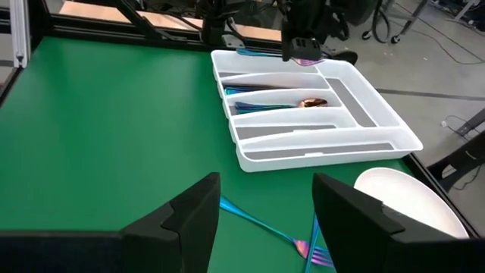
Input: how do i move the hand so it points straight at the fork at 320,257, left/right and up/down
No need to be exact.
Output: 9 centimetres to the right / 21 centimetres down
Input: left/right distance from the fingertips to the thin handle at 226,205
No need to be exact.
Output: 4 centimetres to the left
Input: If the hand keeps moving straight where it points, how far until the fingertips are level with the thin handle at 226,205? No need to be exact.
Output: approximately 20 centimetres
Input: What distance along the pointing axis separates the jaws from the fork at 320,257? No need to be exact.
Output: approximately 16 centimetres
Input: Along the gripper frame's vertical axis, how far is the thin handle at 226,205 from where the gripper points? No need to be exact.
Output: 16 centimetres down
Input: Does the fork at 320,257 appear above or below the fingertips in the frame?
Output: below
